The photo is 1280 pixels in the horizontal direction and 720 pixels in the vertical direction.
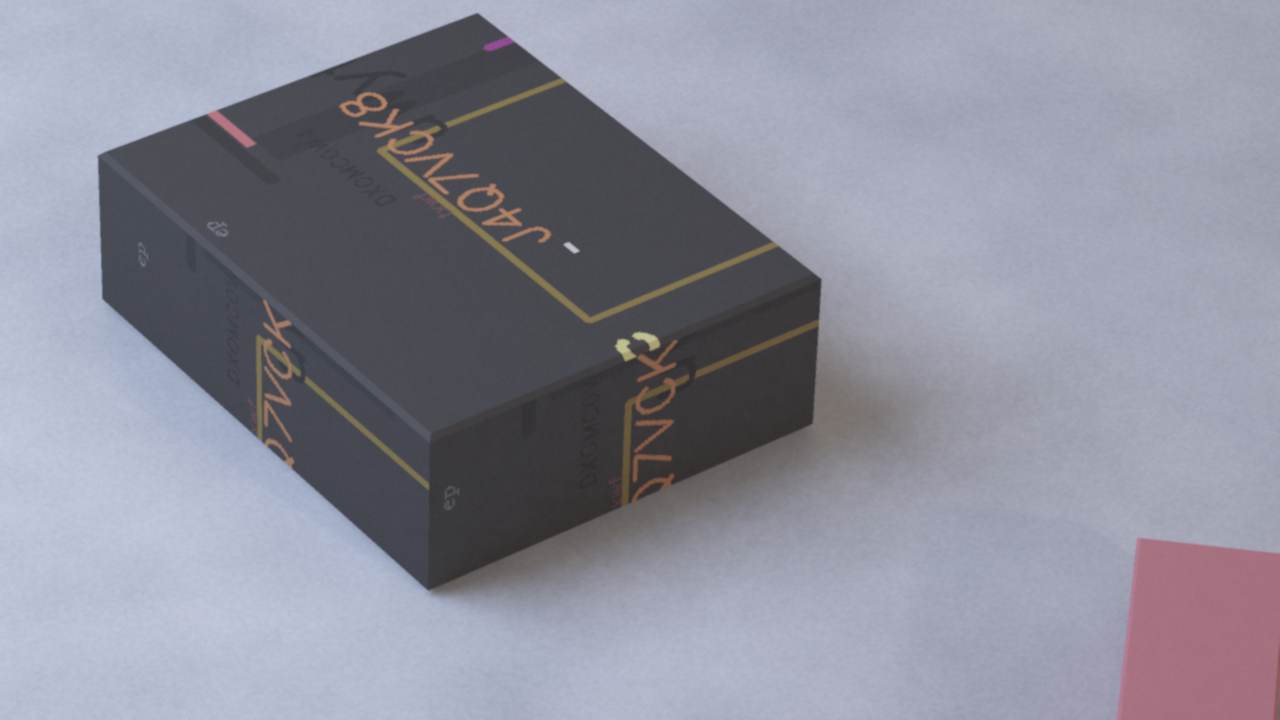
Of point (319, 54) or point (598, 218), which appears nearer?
point (598, 218)

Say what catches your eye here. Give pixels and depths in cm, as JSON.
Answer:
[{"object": "box", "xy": [457, 296], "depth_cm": 78.4}]

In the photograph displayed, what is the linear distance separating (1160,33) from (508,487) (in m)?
0.17

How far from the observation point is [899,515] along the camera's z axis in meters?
0.79

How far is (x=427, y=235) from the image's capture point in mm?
796

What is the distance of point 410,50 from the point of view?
83.5cm

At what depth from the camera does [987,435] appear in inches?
31.79

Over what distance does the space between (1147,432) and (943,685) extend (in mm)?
67

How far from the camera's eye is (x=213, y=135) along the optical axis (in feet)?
2.67

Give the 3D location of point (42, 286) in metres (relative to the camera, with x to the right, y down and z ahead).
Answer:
(-0.088, -0.011, 0.830)

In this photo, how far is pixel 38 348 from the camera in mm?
817

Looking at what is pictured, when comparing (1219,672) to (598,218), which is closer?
(1219,672)

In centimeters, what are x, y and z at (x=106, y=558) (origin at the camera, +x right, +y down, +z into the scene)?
(-7.4, 2.8, 77.8)

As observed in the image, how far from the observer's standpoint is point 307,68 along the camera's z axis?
34.61 inches

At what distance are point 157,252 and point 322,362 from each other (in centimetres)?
4.3

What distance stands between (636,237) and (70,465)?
8.7 cm

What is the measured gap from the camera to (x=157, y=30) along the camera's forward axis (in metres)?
0.89
